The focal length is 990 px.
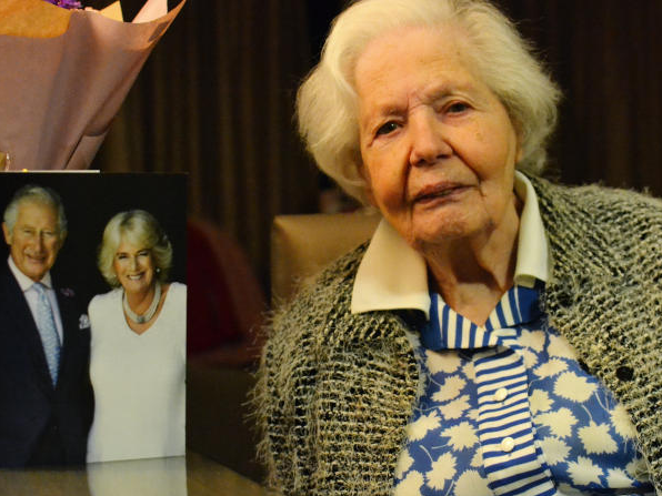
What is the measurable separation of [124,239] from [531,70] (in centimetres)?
88

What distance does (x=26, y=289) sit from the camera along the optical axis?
0.81m

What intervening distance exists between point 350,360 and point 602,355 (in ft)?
1.14

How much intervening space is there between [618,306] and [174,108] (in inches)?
89.9

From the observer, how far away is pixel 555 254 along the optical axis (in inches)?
55.6

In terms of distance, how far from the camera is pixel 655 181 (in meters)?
3.80

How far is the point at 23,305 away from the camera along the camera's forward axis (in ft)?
2.67

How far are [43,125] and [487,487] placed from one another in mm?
721

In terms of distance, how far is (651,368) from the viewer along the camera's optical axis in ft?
4.29

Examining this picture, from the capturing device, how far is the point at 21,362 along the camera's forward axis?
818 mm

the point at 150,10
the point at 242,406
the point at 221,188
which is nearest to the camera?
the point at 150,10

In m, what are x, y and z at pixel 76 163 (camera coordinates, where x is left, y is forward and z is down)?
(0.27, 1.04, -0.09)

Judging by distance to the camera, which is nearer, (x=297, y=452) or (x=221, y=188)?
(x=297, y=452)

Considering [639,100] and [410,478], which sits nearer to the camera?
[410,478]

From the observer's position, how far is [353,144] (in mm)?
1562

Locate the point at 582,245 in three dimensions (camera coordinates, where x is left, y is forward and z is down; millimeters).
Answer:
(-362, 1421, -3)

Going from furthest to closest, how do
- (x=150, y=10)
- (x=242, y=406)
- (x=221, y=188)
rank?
(x=221, y=188) → (x=242, y=406) → (x=150, y=10)

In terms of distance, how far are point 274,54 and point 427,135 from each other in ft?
7.08

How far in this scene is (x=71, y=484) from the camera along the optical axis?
2.50ft

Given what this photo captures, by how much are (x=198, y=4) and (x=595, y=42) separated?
4.92ft

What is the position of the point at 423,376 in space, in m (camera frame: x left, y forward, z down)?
(-0.13, 1.37, 0.18)

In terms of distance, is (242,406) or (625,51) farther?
(625,51)

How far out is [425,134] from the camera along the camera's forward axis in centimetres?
137
